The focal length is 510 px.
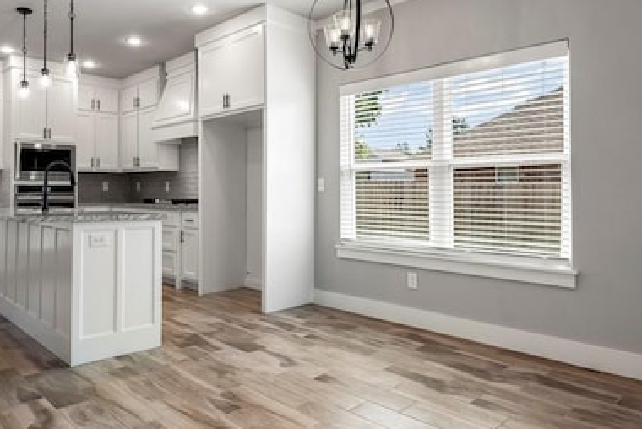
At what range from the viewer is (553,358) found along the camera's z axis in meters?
3.56

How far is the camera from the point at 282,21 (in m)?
4.44

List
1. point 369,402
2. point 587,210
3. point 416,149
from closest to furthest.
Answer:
point 369,402, point 587,210, point 416,149

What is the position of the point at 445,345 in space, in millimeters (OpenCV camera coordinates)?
(824, 902, 3761)

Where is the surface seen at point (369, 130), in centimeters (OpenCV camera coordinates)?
(38, -72, 446)

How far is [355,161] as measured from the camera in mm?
4569

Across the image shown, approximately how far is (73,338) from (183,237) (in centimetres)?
251

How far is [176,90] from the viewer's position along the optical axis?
18.4 ft

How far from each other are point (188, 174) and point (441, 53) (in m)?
3.57

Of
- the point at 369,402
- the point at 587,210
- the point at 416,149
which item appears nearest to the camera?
the point at 369,402

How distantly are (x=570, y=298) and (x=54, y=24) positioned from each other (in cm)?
474

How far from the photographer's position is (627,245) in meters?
3.30

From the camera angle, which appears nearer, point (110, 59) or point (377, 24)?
point (377, 24)

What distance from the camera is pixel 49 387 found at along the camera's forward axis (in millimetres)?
2593

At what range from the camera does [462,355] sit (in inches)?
140

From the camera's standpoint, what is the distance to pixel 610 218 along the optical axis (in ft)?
11.0

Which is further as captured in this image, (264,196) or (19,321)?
(264,196)

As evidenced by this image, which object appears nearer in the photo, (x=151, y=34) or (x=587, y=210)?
(x=587, y=210)

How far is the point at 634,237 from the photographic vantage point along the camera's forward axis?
328cm

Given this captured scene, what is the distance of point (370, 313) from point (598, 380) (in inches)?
65.9

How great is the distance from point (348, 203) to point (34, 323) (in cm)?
274

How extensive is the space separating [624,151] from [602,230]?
1.58ft

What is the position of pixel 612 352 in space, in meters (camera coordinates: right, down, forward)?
(1.67, 0.80, 3.36)
